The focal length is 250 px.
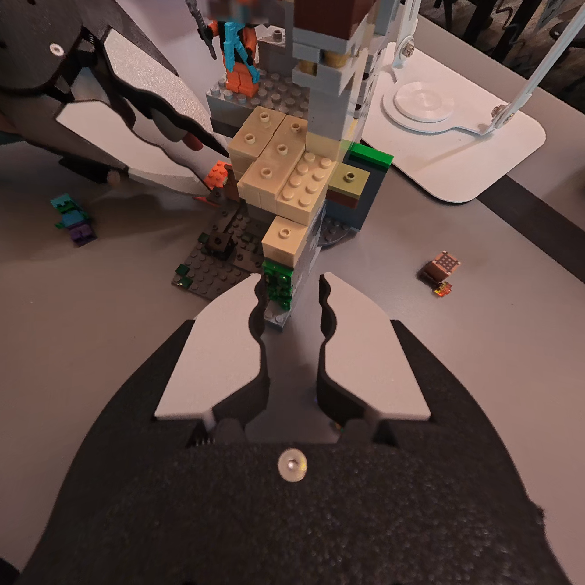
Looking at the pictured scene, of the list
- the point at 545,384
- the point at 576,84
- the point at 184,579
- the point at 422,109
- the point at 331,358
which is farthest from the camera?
the point at 576,84

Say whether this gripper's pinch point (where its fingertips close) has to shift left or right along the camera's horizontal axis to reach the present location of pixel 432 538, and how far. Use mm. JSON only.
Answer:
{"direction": "right", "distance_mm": 23}

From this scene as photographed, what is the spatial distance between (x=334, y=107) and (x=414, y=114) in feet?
0.75

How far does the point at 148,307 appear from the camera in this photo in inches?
7.39

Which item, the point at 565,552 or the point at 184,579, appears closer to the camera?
the point at 184,579

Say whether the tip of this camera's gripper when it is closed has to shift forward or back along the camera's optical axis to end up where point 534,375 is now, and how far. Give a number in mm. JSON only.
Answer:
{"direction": "forward", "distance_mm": 27}

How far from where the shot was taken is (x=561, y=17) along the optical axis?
1.71 m

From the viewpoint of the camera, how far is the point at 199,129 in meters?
0.19

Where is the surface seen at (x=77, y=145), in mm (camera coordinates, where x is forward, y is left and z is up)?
(151, 132, 90)

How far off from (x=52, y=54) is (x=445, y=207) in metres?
0.29

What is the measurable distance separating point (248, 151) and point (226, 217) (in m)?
0.10

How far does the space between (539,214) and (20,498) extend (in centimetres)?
43.5

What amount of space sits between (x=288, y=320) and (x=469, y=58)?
0.41 metres

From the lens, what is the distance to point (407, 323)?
7.28 inches

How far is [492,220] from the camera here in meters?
0.22

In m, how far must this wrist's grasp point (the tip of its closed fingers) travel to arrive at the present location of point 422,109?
0.25

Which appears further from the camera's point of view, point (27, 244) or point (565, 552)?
point (27, 244)

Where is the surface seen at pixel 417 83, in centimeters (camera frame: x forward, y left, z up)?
(27.1, -13.8, 23.0)

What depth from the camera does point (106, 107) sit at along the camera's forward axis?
0.15 m

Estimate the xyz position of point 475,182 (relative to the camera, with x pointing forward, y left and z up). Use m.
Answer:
(0.232, -0.173, 0.104)

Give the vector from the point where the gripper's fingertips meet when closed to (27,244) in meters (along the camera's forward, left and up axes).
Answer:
(0.062, 0.223, 0.032)

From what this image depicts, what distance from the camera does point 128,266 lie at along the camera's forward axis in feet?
0.66

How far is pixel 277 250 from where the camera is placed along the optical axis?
0.11 metres

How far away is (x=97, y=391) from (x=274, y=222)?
167 millimetres

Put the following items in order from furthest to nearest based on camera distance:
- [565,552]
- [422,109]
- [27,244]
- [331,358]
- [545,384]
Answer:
[422,109] > [27,244] > [545,384] > [565,552] > [331,358]

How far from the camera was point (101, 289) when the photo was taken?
0.19m

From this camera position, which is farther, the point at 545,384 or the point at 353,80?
the point at 545,384
